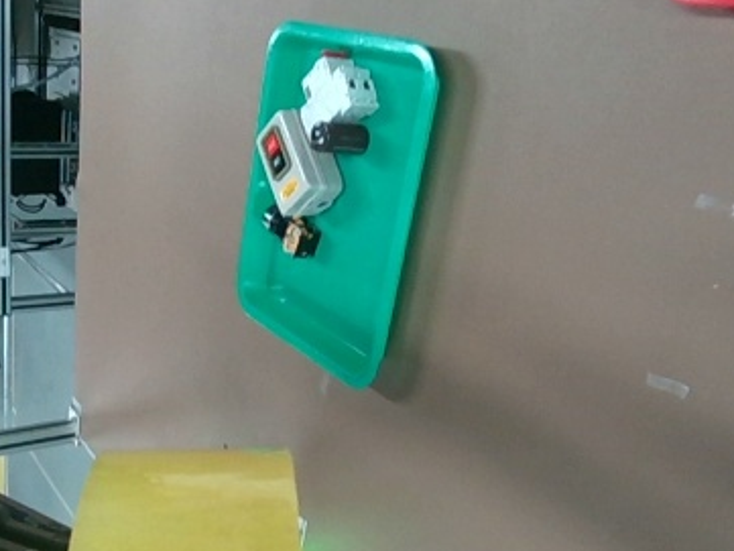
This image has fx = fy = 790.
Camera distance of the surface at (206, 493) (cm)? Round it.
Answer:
22 cm
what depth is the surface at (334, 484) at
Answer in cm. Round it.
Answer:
88 cm
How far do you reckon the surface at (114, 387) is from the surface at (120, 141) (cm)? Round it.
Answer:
43 cm
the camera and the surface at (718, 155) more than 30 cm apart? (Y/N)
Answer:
Y
